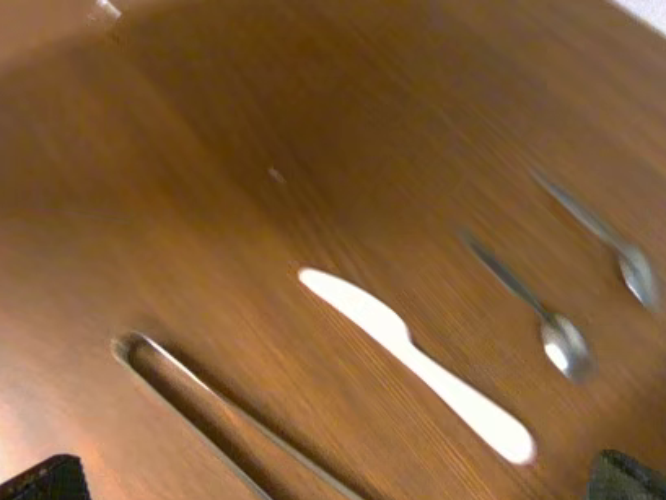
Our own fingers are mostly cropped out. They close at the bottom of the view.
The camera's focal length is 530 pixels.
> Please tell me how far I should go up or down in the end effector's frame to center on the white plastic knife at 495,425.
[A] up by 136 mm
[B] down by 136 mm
B
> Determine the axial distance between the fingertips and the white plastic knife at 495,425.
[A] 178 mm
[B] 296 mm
A
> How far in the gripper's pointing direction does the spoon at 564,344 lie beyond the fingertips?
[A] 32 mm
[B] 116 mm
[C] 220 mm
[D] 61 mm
C
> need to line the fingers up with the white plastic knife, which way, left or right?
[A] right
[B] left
A
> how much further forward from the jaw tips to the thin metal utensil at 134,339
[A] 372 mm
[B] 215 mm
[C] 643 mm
B
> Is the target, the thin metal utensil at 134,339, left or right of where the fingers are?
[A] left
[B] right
A
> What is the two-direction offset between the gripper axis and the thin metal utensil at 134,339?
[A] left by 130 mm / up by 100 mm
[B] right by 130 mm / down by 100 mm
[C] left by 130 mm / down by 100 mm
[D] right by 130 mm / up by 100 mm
C
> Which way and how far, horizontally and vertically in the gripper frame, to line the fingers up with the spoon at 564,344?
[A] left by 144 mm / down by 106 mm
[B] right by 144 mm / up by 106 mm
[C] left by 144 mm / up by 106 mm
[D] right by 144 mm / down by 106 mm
D
